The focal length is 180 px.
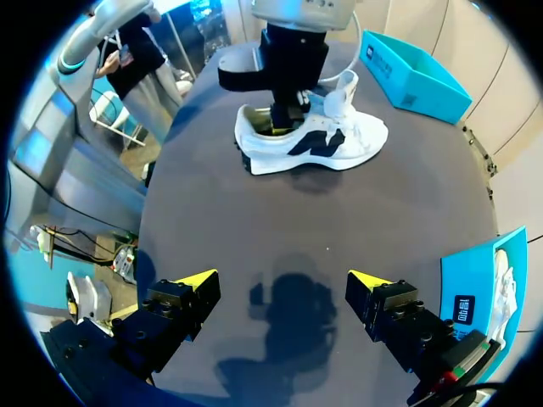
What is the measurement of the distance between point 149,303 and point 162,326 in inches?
0.93

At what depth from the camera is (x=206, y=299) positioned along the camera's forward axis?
0.300 feet

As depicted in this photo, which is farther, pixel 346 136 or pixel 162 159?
pixel 162 159

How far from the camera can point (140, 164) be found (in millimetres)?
1379

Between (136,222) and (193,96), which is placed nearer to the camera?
(193,96)

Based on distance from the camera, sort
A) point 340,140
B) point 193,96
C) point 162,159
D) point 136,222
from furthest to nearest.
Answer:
1. point 136,222
2. point 193,96
3. point 162,159
4. point 340,140

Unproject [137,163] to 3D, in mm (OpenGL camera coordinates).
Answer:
(-1555, 486, -1391)

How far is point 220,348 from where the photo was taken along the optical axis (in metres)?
0.229

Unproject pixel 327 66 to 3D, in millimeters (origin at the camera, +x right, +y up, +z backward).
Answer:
(148, 484, -452)

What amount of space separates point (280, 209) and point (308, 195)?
0.177 feet

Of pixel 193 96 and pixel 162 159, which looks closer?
pixel 162 159

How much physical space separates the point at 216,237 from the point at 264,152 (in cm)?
16.6

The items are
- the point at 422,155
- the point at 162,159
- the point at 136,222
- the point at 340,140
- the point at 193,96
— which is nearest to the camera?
the point at 340,140

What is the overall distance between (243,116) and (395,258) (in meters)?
0.338

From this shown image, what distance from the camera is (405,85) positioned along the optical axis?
11.46 inches

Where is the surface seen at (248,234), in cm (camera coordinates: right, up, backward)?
(-5.9, -4.3, -29.3)

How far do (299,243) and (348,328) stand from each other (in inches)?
6.67

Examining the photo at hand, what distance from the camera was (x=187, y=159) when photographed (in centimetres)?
35.6

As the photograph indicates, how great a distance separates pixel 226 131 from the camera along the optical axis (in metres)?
0.372

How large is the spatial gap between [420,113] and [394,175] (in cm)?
29.4

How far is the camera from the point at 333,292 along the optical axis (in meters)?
0.253

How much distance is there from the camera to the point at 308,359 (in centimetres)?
21.7

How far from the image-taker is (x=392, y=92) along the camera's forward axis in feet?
1.177
